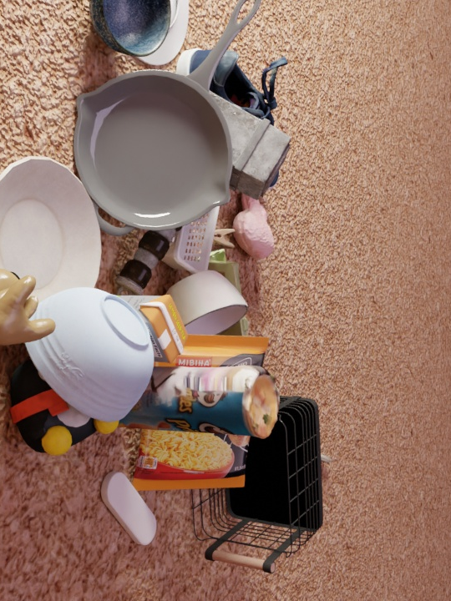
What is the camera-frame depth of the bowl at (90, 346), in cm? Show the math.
Edges: (94, 287), (94, 419)
True size parallel to the image plane ~ 13.6 cm
Size in the image = 419 - 287 = 132 px
Focal length ~ 770 px
Distance from the camera = focal length * true size / size in the image = 770 * 13.6 / 132 = 79.3 cm
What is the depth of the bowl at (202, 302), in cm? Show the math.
Edges: (182, 321), (240, 292)
True size parallel to the image plane ~ 9.0 cm
Size in the image = sqrt((240 - 182)**2 + (321 - 292)**2) = 65 px
Distance from the camera = focal length * true size / size in the image = 770 * 9.0 / 65 = 106.6 cm
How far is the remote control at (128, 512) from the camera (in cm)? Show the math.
Edges: (105, 475), (152, 540)
True size parallel to the image plane ~ 10.4 cm
Size in the image = sqrt((152 - 105)**2 + (540 - 475)**2) = 80 px
Distance from the camera = focal length * true size / size in the image = 770 * 10.4 / 80 = 100.1 cm
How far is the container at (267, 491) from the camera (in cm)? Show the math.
Edges: (317, 405), (194, 535)
True size parallel to the image plane ~ 26.3 cm
Size in the image = sqrt((317 - 194)**2 + (535 - 405)**2) = 179 px
Distance from the camera = focal length * true size / size in the image = 770 * 26.3 / 179 = 113.1 cm
